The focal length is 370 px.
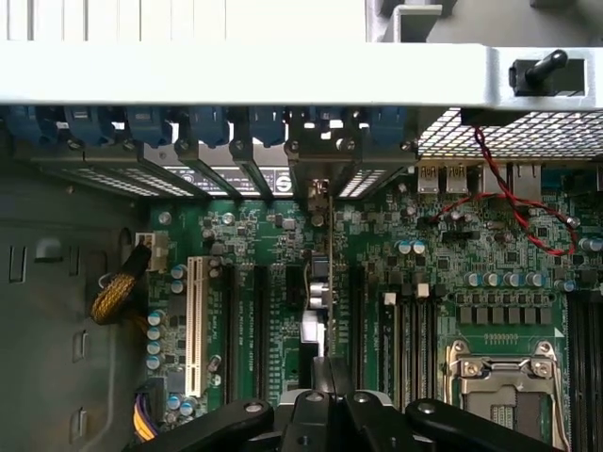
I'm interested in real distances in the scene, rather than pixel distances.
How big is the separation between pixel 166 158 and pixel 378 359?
0.586ft

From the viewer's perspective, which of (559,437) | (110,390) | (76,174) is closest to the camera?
(76,174)

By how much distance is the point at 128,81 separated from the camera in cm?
9.4

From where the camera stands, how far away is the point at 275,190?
24.6 cm

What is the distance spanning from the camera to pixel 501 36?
263mm

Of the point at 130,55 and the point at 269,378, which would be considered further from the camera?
the point at 269,378

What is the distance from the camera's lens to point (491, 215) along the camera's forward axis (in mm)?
245

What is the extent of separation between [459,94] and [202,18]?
0.801ft

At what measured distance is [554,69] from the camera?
0.09 m

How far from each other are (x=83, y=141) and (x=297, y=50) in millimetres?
89

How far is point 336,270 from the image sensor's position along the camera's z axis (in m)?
0.24

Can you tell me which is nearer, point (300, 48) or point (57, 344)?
point (300, 48)

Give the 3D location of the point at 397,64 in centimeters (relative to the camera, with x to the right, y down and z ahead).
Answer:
(2.5, -4.3, 9.5)

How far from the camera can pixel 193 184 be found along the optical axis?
0.20m

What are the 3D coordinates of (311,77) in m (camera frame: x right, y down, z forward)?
(0.003, -0.039, 0.095)

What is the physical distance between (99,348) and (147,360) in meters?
0.04

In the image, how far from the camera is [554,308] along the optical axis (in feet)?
0.79

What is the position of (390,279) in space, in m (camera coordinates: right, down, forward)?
(0.058, 0.032, 0.241)

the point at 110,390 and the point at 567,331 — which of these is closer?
the point at 110,390

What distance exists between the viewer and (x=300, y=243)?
244 mm

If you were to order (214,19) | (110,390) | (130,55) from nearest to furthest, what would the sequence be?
(130,55), (110,390), (214,19)

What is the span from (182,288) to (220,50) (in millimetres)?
173

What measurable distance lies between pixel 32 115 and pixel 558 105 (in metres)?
0.16
